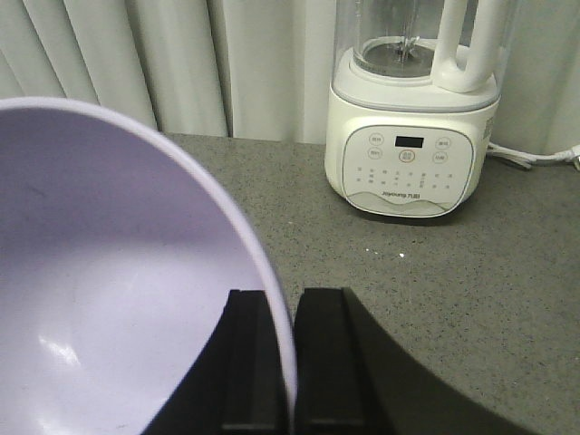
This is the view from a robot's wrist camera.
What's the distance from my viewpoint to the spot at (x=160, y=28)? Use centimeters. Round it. 70 cm
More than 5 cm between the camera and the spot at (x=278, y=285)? Yep
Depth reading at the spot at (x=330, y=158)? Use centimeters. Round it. 59 cm
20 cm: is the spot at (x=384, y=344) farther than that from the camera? Nope
